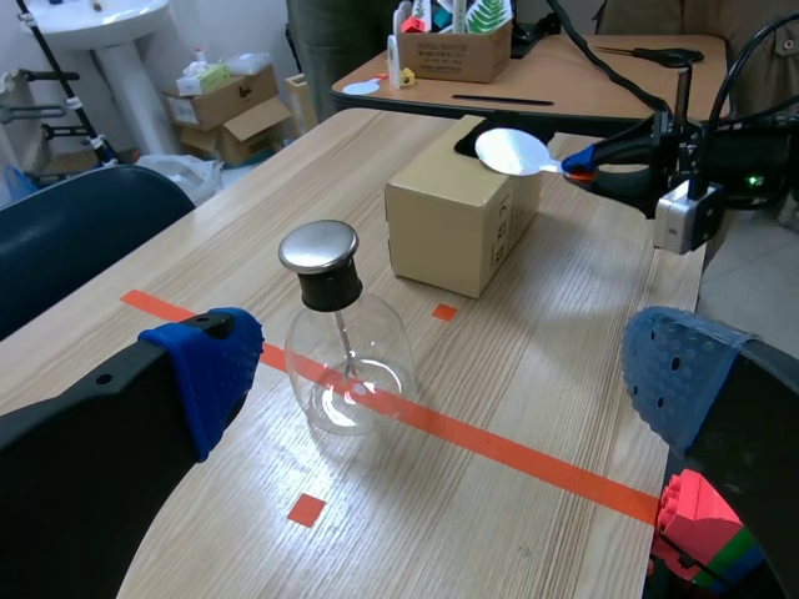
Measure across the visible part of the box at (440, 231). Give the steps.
Actual size ~ 14.0 cm
Edges: (398, 274), (497, 173)
Apparent size = sqrt((497 - 398)**2 + (274 - 173)**2) = 141 px
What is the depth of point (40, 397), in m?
0.431
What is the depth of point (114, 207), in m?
0.604
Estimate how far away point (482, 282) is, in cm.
47.3
